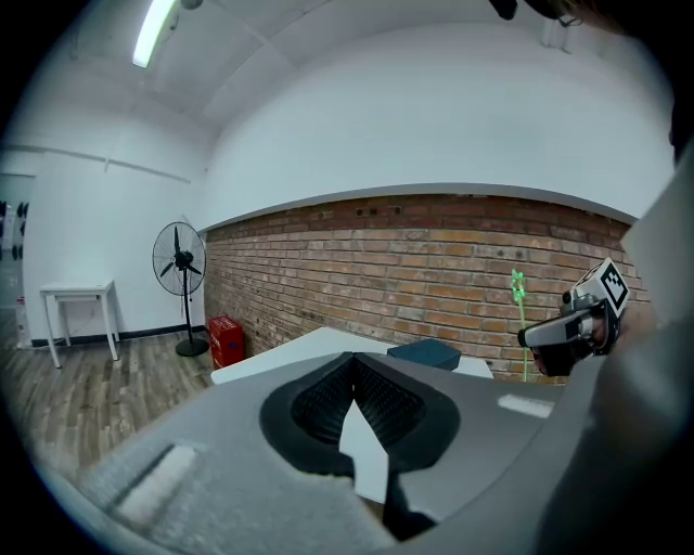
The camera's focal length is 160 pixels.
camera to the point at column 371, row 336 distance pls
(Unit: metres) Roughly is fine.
Approximately 0.76 metres.

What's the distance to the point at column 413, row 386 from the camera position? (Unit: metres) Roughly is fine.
Roughly 0.06 metres.

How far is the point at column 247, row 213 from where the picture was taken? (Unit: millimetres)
I'd say 1035 millimetres.

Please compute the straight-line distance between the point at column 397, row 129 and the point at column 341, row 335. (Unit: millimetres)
Looks like 1001 millimetres.

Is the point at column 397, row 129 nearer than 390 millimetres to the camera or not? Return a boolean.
false

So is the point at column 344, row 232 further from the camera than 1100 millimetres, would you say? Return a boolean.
false

